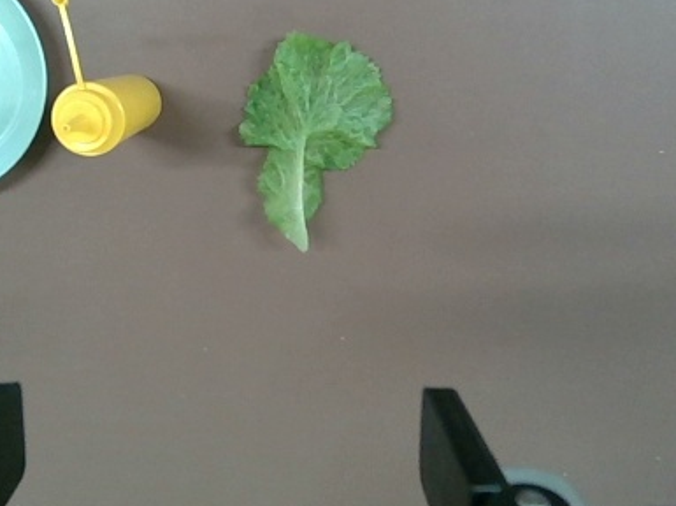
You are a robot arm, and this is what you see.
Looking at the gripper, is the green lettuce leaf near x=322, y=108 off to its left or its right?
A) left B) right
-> B) right
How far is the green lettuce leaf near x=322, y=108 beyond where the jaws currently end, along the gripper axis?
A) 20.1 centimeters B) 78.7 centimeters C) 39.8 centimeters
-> C) 39.8 centimeters
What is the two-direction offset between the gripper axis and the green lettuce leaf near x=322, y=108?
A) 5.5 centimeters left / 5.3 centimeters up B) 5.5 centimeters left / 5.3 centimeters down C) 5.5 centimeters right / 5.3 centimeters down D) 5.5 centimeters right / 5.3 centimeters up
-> D) 5.5 centimeters right / 5.3 centimeters up
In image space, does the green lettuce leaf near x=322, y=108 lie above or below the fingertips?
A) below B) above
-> B) above
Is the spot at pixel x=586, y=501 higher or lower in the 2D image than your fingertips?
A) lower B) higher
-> A) lower
